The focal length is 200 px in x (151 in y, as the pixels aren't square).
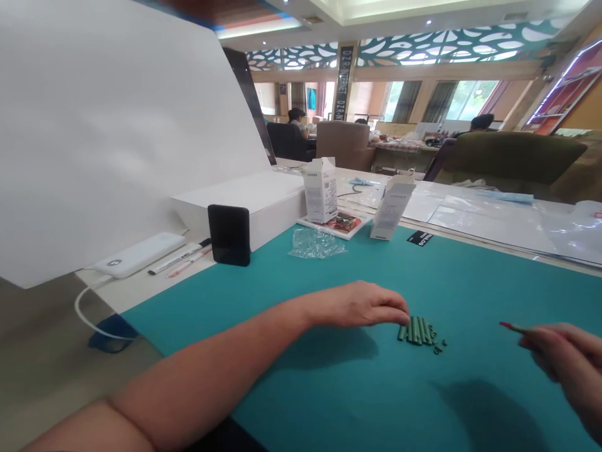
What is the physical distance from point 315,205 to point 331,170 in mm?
127

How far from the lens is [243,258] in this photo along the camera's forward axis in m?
0.443

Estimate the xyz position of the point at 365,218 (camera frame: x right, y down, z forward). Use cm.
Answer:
(21.1, -3.4, 62.0)

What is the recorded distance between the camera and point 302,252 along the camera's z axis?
458 millimetres

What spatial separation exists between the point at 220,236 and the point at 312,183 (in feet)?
0.881

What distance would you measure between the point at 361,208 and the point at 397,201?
0.866 feet

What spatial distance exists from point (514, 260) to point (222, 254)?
680mm

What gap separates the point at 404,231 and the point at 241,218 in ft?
1.492

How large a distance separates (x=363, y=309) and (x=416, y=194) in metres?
0.848

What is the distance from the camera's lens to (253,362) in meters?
0.214

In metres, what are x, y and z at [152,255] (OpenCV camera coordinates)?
(-0.318, 0.084, 0.469)

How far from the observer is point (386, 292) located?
225 mm

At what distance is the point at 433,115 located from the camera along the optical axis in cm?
529.0

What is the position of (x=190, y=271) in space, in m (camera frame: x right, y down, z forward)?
(-0.226, 0.124, 0.437)

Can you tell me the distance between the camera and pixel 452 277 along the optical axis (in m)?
0.396

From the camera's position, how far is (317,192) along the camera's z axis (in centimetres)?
50.9

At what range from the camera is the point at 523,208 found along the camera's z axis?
0.728 metres

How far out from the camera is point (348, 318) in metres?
0.204
